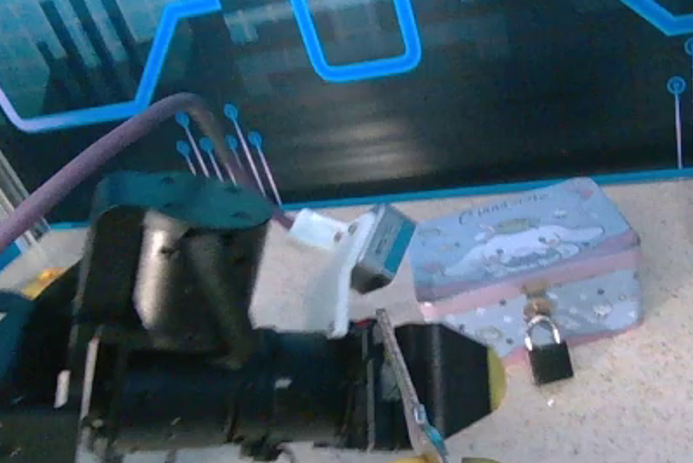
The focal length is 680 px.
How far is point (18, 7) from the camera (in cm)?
81.9
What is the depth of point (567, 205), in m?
0.572
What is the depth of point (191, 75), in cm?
81.9
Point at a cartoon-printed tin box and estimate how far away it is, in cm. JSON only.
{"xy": [551, 248], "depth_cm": 52.3}
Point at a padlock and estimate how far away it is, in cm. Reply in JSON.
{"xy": [551, 365], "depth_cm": 51.1}
